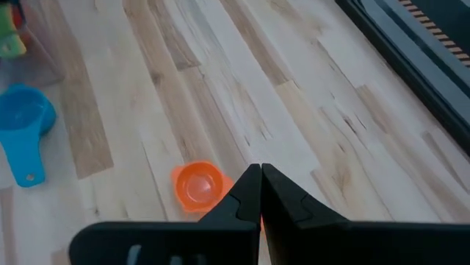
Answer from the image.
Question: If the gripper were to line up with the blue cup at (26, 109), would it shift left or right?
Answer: I'm going with left.

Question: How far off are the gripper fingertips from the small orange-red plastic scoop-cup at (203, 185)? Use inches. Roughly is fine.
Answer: It's 8 in.

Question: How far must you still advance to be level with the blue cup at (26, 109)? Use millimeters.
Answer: 222 mm along the approach axis.

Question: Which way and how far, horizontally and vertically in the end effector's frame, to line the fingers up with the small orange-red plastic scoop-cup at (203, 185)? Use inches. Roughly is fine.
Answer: It's 2 in left and 5 in down in the gripper's frame.

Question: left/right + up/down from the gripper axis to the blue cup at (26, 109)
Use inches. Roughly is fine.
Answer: The sideways and vertical offset from the gripper's axis to the blue cup at (26, 109) is 12 in left and 1 in down.

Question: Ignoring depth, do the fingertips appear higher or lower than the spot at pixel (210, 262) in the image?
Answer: The fingertips are higher in the image.

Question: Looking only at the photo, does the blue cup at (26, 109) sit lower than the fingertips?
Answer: No.

